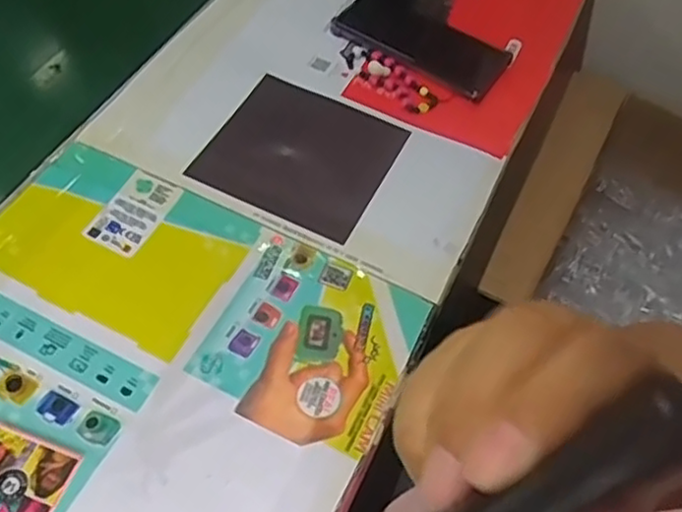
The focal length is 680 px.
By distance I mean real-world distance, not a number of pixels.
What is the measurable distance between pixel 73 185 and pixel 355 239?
0.230 m

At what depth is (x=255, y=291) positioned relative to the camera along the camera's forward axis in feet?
1.651

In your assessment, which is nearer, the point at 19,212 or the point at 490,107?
the point at 19,212

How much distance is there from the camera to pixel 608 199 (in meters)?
0.858

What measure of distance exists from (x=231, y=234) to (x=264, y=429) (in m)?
0.158

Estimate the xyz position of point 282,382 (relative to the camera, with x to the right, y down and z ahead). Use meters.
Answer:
(-0.039, 0.085, 0.462)

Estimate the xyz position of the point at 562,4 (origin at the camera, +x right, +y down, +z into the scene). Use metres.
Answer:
(0.232, -0.264, 0.714)

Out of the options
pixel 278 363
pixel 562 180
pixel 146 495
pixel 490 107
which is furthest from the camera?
pixel 562 180

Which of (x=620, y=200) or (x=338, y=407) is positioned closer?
(x=338, y=407)

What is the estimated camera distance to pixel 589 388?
15.5 cm

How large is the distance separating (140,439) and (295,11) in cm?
44.1

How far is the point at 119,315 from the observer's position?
48.9cm

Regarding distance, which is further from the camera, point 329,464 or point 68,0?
point 68,0

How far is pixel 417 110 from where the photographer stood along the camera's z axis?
2.010 feet

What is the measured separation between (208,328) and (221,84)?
0.249 metres

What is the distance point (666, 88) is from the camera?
887mm

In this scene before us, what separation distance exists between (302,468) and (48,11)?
0.707 metres

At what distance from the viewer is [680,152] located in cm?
83.3

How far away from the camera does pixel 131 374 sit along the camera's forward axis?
1.506 feet

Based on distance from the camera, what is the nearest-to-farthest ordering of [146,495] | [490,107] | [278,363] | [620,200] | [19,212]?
[146,495], [278,363], [19,212], [490,107], [620,200]

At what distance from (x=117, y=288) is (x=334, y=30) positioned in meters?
0.333

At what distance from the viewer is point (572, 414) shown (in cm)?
15.1

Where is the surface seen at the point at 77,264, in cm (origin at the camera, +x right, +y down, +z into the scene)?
(-19.5, 0.6, 50.4)
